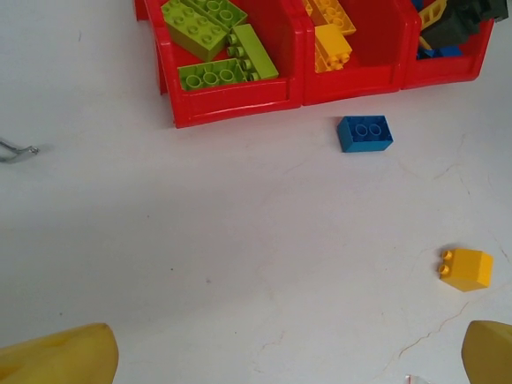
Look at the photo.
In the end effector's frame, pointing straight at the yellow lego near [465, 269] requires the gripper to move down.
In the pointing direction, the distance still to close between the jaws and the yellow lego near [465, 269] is 19.9 cm.
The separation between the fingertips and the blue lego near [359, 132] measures 29.4 cm.
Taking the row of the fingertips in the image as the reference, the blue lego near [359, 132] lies above it.
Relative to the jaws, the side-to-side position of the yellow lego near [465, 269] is 16.8 cm right.
